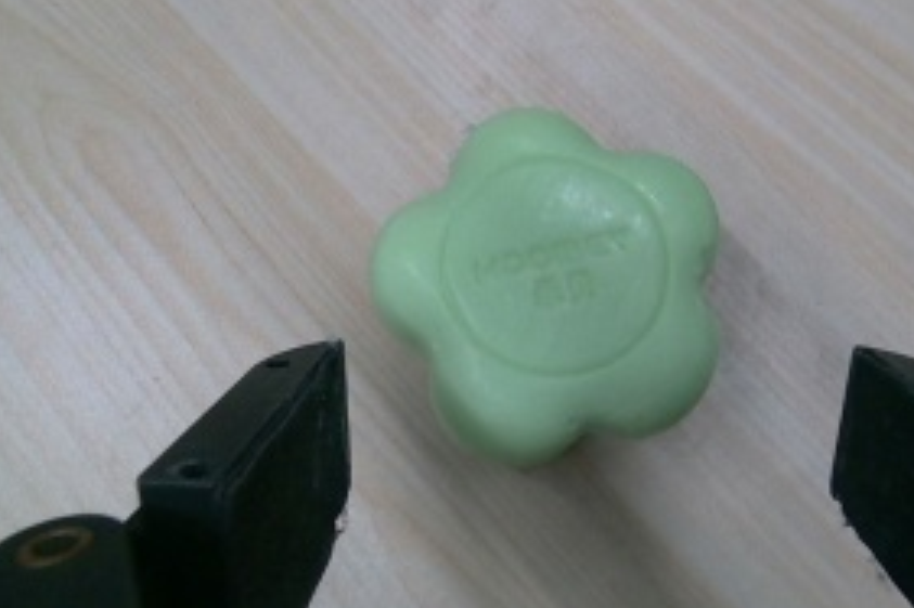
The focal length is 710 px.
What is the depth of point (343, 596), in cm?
14.3
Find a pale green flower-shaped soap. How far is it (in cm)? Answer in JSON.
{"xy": [541, 268], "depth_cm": 12.1}
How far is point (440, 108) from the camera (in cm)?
16.6
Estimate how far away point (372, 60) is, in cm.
16.8
